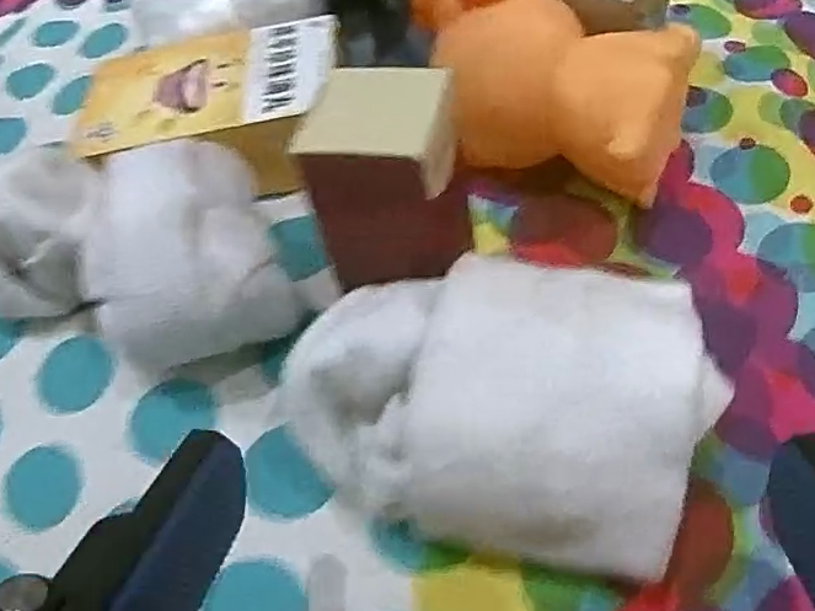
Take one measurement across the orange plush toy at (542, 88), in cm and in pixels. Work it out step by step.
Actual size ≈ 4.7 cm
Opposite edges: (524, 167), (562, 1)
Size in pixels = √((562 − 524)² + (167 − 1)²) = 170 px
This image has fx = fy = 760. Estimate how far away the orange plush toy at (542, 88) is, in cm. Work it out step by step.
Distance = focal length × actual size ÷ size in pixels = 760 × 4.7 ÷ 170 = 21.0 cm
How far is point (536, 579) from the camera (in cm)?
14.5
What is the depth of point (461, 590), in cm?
14.3
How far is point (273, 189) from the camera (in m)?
0.22
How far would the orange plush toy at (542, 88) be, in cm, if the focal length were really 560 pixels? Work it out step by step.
Distance = focal length × actual size ÷ size in pixels = 560 × 4.7 ÷ 170 = 15.5 cm
